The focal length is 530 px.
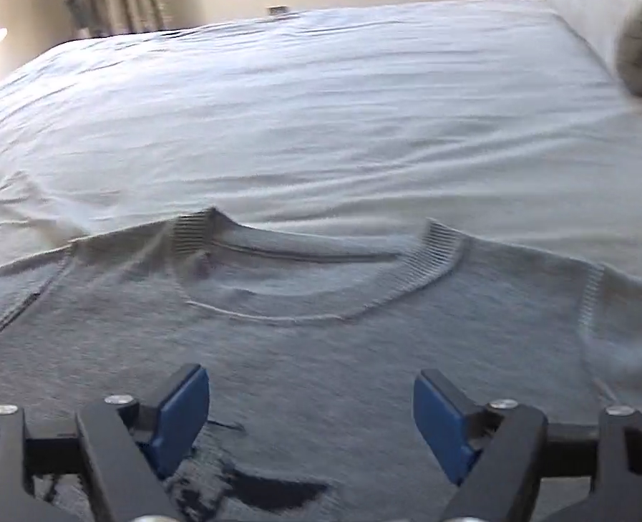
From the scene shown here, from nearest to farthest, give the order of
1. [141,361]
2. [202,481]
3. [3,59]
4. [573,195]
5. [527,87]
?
[202,481] < [141,361] < [573,195] < [527,87] < [3,59]

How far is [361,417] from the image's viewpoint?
0.225 meters

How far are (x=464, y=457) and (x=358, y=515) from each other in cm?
11.2

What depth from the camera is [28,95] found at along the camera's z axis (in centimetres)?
98.5

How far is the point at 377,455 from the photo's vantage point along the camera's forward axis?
0.206 meters

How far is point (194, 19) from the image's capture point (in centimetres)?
226.8

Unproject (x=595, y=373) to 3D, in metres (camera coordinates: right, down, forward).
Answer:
(0.127, 0.053, 0.219)

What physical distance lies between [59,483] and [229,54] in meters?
0.890

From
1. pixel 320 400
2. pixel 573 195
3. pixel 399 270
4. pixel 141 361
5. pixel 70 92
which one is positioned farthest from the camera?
pixel 70 92

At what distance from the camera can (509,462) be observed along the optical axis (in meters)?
0.073

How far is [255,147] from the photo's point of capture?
51.4 centimetres

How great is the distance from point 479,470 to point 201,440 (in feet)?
0.579

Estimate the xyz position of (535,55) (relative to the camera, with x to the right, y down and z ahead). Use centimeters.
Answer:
(31.0, -29.4, 68.3)

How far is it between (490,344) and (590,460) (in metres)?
0.173

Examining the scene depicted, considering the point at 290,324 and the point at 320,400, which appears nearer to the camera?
the point at 320,400

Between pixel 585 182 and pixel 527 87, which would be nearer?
pixel 585 182

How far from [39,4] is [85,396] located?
2.413 meters

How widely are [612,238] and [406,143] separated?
0.217 meters

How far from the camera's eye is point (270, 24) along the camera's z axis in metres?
1.168

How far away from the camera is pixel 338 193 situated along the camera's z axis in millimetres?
402

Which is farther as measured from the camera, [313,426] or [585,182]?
[585,182]

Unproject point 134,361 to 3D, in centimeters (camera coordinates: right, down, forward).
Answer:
(-10.0, 5.5, 27.2)

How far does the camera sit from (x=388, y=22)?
982 mm
